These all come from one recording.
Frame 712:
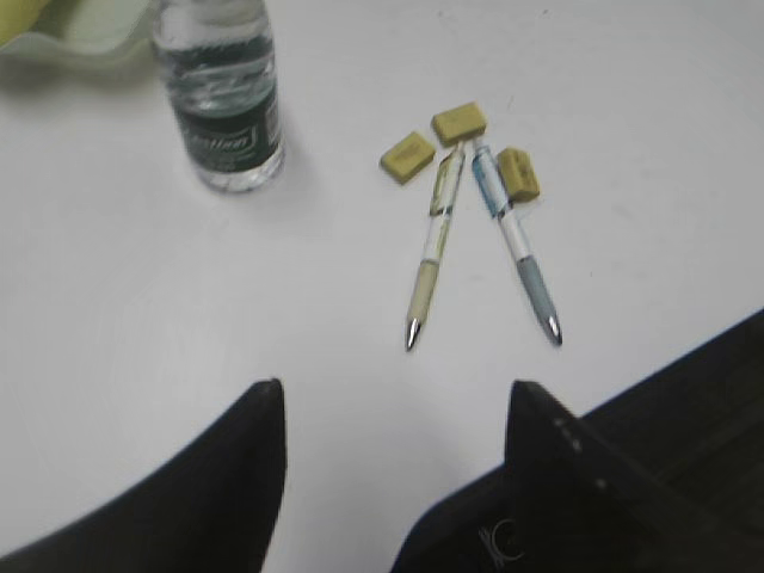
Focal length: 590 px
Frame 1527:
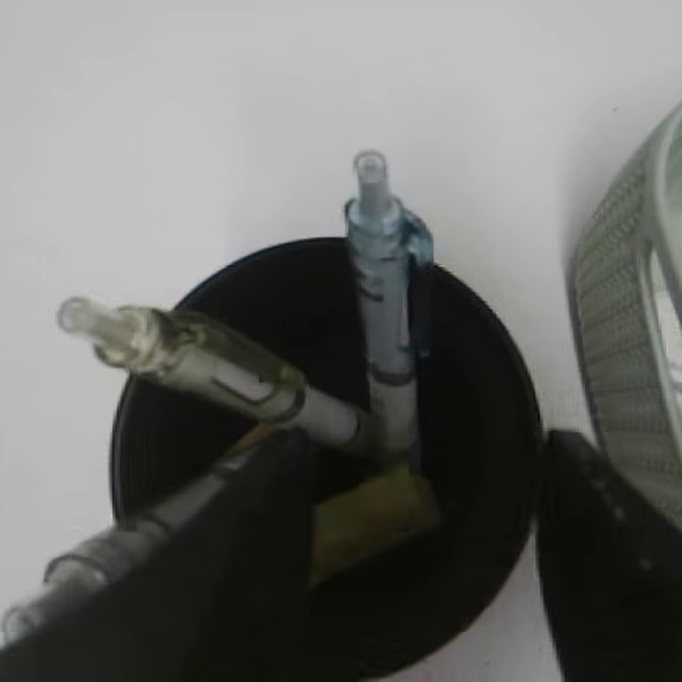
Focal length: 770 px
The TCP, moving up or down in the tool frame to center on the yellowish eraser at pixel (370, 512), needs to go 1.7 inches down.
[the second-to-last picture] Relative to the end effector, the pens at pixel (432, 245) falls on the right.
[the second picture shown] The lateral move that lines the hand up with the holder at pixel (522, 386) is 0.8 inches right.
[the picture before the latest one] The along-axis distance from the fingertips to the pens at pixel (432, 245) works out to 9.6 inches.
